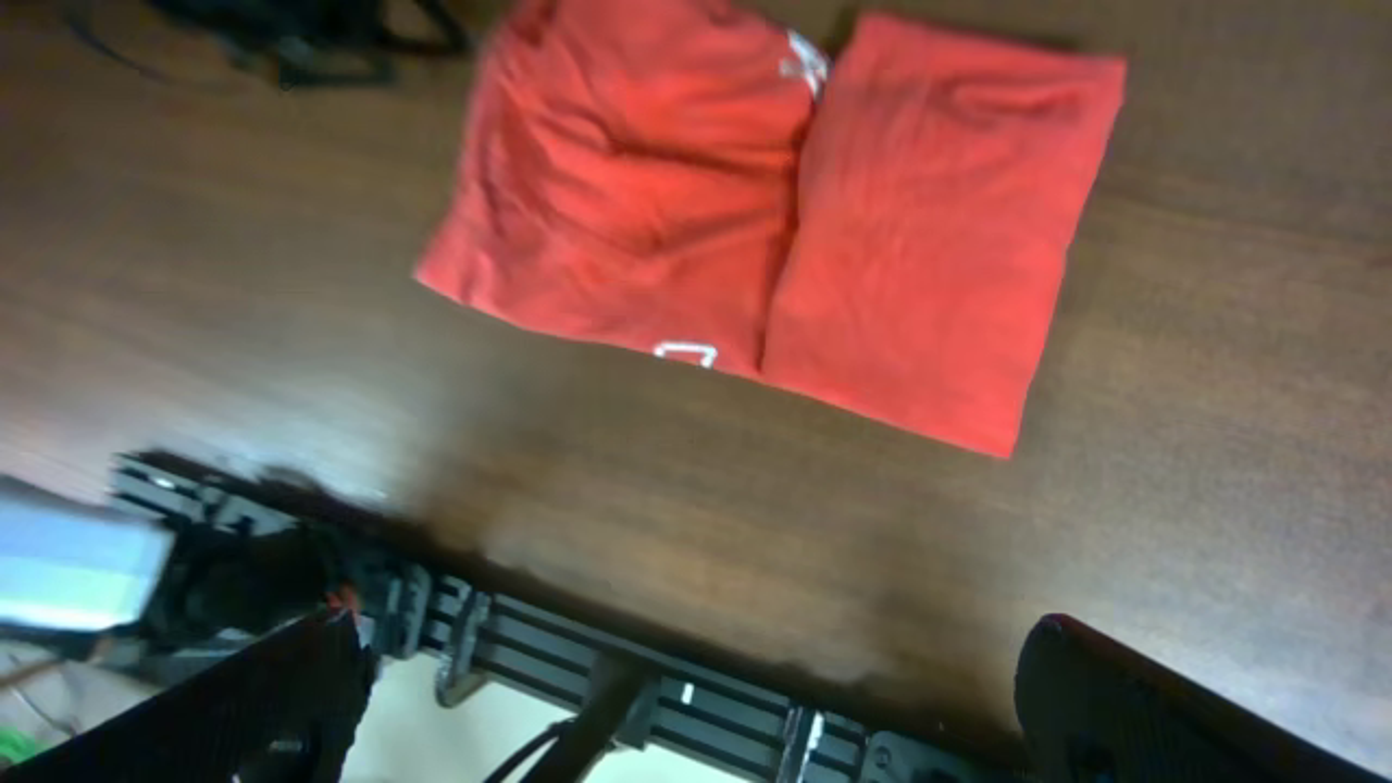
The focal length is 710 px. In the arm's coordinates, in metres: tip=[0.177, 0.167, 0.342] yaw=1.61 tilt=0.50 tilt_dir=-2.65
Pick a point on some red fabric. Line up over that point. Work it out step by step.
Red fabric: at (636, 199)
Going straight down, the gripper lands at: (825, 453)
Error right in the picture ≈ -0.118 m
Error up in the picture ≈ 0.162 m
Picture right, in the arm's axes = (cos(yaw), sin(yaw)) = (cos(1.61), sin(1.61)) = (-0.039, 0.999)
Picture up, in the arm's axes = (-sin(yaw), cos(yaw)) = (-0.999, -0.039)
Move = error right · picture right + error up · picture up = -0.118 · (-0.039, 0.999) + 0.162 · (-0.999, -0.039) = (-0.157, -0.124) m
Goal = tip + move = (0.177, 0.167) + (-0.157, -0.124) = (0.020, 0.043) m
Distance to move = √((-0.157)² + (-0.124)²) = 0.200 m
Lined up before the move (within 0.02 m)? 0.200 ≥ 0.02, so no
